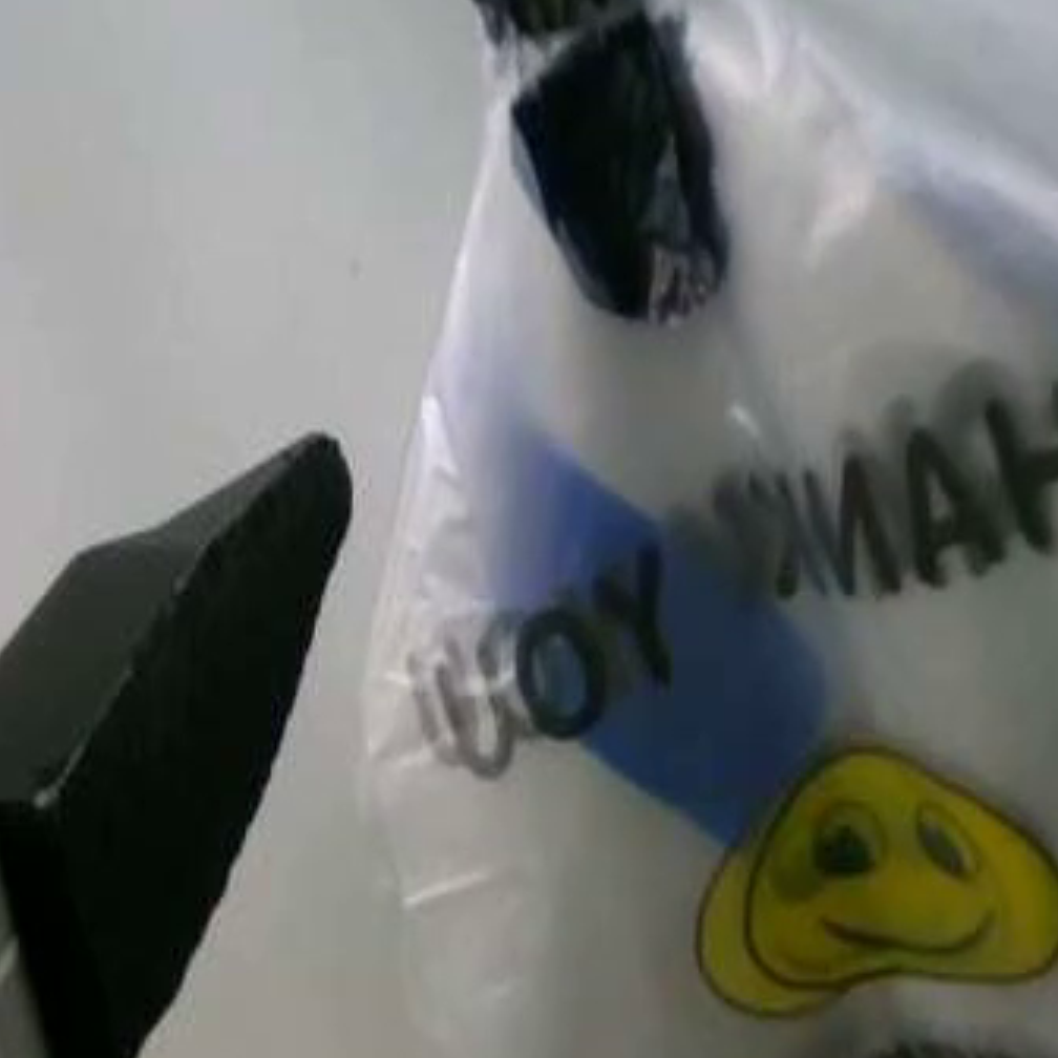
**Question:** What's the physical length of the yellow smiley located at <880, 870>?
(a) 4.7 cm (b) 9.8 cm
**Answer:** (b) 9.8 cm

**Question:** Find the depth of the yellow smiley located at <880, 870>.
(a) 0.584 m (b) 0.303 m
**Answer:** (b) 0.303 m

